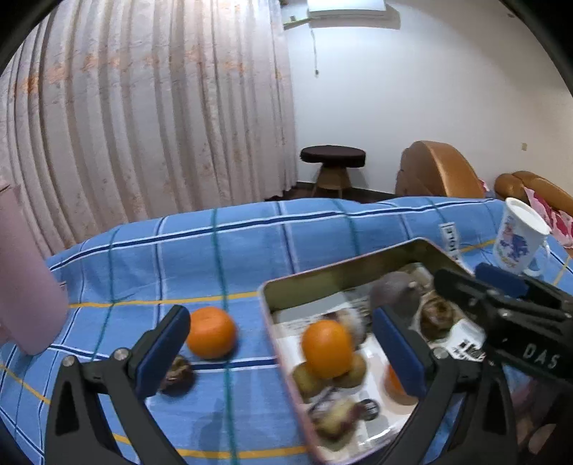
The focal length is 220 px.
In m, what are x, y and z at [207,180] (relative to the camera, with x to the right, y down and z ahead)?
(-0.421, -0.374, 1.188)

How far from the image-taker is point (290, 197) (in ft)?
7.215

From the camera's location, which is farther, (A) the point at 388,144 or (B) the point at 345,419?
(A) the point at 388,144

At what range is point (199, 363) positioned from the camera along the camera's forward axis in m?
0.161

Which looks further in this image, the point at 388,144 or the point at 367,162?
the point at 367,162

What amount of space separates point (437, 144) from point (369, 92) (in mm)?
1170

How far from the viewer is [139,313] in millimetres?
202

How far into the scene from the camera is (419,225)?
0.246m

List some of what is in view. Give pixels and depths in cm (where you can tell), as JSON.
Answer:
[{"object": "orange", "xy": [326, 349], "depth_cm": 11.9}, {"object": "small dark fruit", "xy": [177, 372], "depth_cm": 13.6}, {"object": "pink jug", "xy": [25, 286]}, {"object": "gold tin", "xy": [344, 267], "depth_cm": 19.7}, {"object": "white printed mug", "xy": [519, 239]}]

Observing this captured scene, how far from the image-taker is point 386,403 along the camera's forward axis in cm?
11.7

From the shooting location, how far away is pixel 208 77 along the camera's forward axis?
0.976 meters

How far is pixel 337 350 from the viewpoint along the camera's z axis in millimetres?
119

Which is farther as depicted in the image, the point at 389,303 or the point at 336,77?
the point at 336,77

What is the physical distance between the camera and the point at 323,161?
1.751 metres

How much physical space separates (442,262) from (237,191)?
1495 millimetres

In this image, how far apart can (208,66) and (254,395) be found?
1490 mm

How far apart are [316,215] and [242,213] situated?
8.8 centimetres

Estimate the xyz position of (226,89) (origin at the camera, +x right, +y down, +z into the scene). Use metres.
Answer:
(-0.364, -1.052, 1.178)
